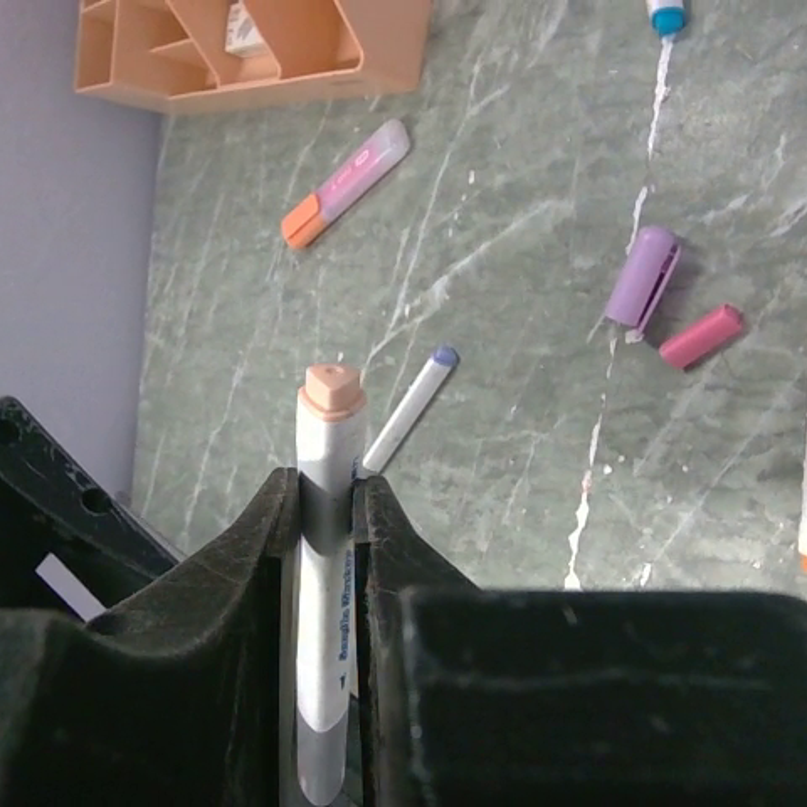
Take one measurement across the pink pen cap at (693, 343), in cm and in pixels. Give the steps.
Actual span: about 3.2 cm
Opposite edges: (666, 361), (739, 313)
Span in pixels = sqrt((739 - 666)^2 + (361 - 313)^2) = 87 px
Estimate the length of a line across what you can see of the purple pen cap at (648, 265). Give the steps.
Actual span: about 4.0 cm
Opposite edges: (622, 323), (666, 228)
Span in pixels = sqrt((666 - 622)^2 + (323 - 228)^2) = 105 px
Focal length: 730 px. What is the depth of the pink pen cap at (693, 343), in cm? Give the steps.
Depth = focal length * actual span / span in pixels = 730 * 3.2 / 87 = 26.9 cm
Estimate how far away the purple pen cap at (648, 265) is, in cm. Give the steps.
Depth = focal length * actual span / span in pixels = 730 * 4.0 / 105 = 27.8 cm
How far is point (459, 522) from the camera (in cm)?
39.6
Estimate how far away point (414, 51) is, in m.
0.41
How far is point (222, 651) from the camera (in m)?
0.06
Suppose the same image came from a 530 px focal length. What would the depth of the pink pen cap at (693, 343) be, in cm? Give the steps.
Depth = focal length * actual span / span in pixels = 530 * 3.2 / 87 = 19.5 cm
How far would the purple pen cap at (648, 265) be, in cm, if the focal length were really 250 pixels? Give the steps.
Depth = focal length * actual span / span in pixels = 250 * 4.0 / 105 = 9.5 cm
